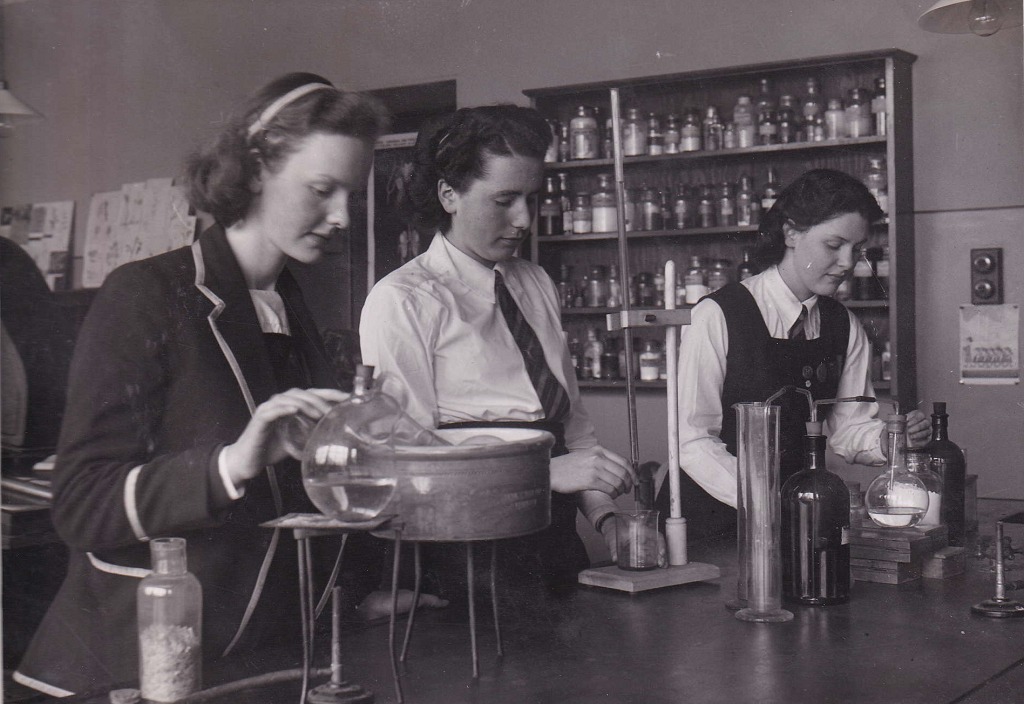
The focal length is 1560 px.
Input: how wide would u say the glass bottle with stopper at x=815, y=523 is
Options: 0.09 metres | 0.06 metres
Output: 0.09 metres
Input: hmm, the metal stand base plate at x=648, y=576 or the glass bottle with stopper at x=815, y=523, which one is actually larger
Options: the glass bottle with stopper | the metal stand base plate
Output: the glass bottle with stopper
Input: Is it the labelled reagent bottle at x=948, y=474 or the metal stand base plate at x=648, y=576 that's farther from the camera?
Options: the labelled reagent bottle | the metal stand base plate
Output: the labelled reagent bottle
Input: Estimate the physical length of the labelled reagent bottle at x=948, y=474 from the picture.
Options: 0.25 metres | 0.17 metres
Output: 0.25 metres
Input: So how far away from us is the glass bottle with stopper at x=815, y=523 in this picture?
Options: 0.46 metres | 1.01 metres | 4.77 metres | 2.19 metres
Output: 2.19 metres
